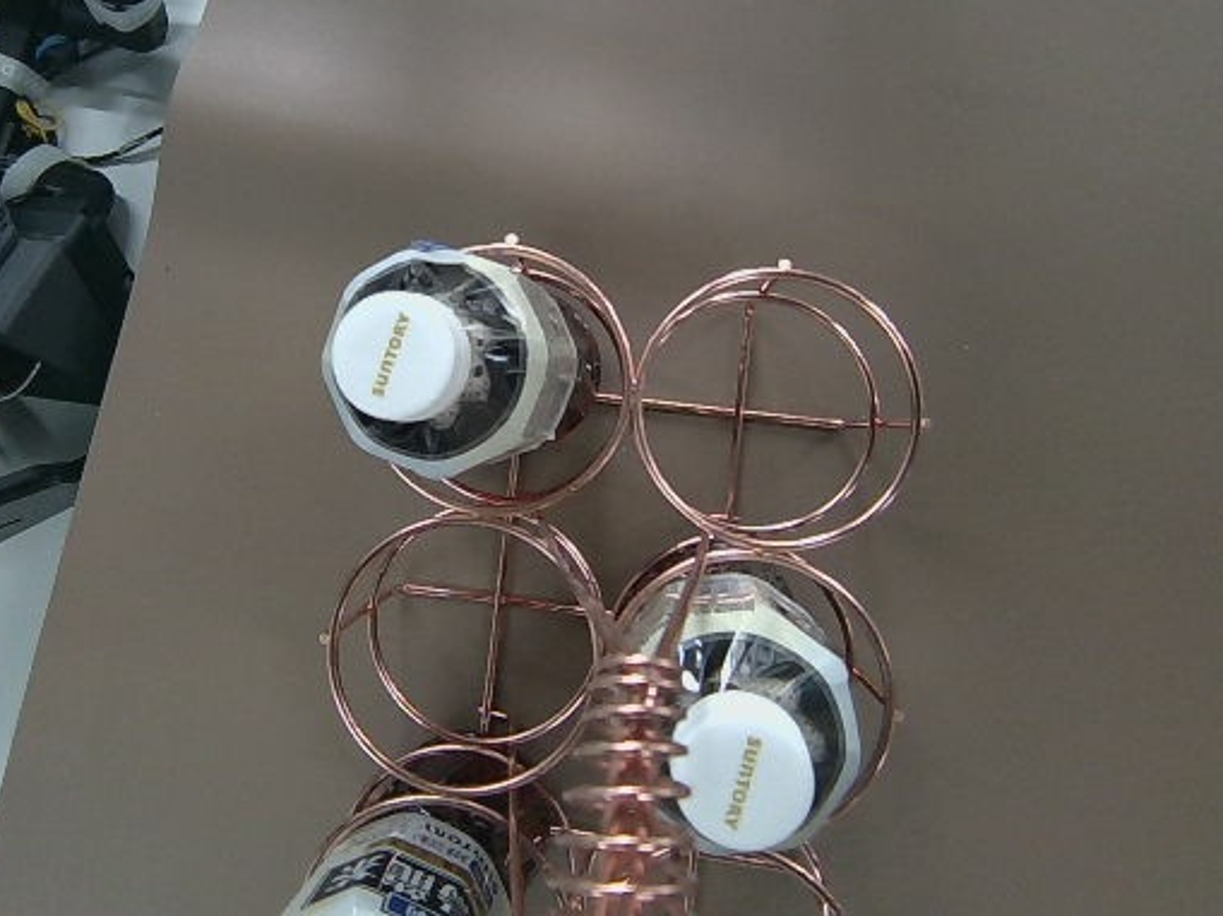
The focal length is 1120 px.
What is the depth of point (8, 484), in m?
0.47
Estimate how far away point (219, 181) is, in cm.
48.8
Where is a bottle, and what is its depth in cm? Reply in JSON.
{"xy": [460, 364], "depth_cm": 25.5}
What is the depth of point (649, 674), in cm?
26.6
